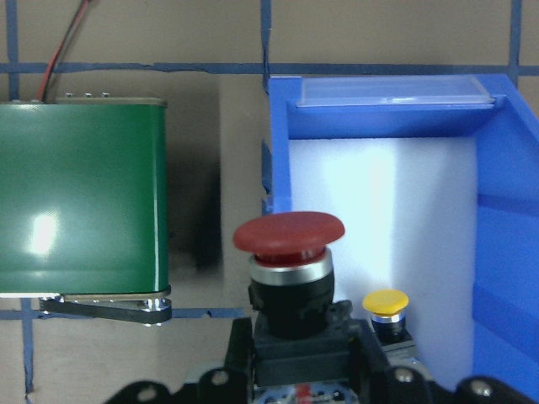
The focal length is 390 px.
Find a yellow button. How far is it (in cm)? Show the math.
Location: (386, 302)
Endpoints: (363, 303), (408, 303)
Apparent size = 408 − 363 = 45 px
True size ≈ 3.7 cm
Depth = focal length × true size / apparent size = 390 × 3.7 / 45 = 32.1 cm
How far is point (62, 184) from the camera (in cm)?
30.9
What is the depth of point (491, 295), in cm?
33.6
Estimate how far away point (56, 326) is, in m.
0.391
